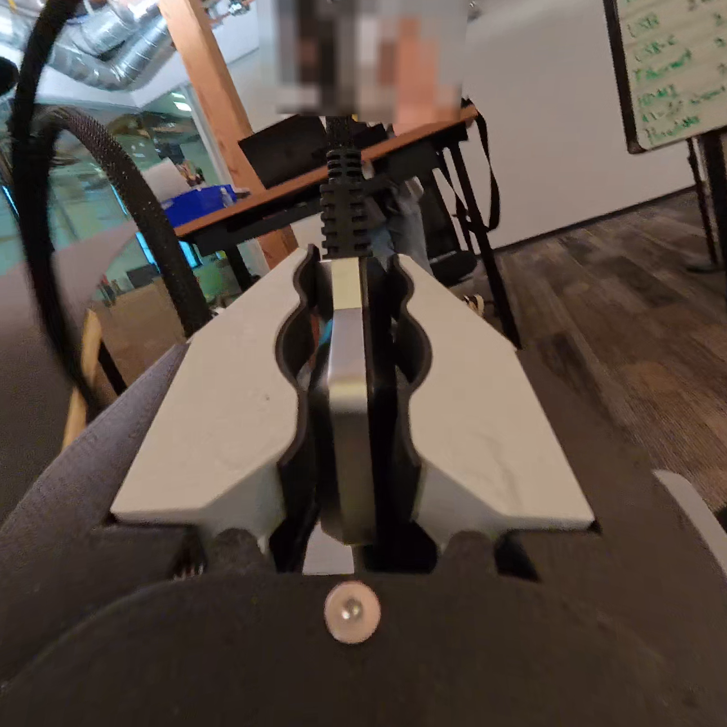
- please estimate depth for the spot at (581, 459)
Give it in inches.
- About 3.0 in.
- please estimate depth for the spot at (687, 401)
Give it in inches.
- About 61.6 in.
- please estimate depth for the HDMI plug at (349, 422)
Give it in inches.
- About 3.6 in.
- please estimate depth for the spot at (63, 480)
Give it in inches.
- About 2.7 in.
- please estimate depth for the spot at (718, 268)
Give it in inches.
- About 91.2 in.
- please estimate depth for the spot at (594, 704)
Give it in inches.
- About 1.9 in.
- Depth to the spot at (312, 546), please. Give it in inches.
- About 19.6 in.
